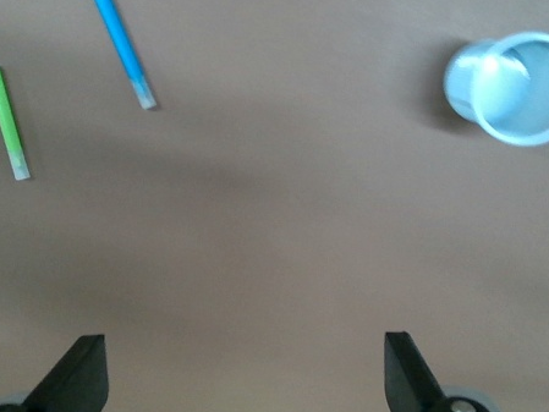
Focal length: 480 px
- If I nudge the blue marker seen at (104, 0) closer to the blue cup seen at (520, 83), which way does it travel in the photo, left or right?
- right
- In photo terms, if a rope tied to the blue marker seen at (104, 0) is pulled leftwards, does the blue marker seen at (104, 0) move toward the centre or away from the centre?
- away from the centre
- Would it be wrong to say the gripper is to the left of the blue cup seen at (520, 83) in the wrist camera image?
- no
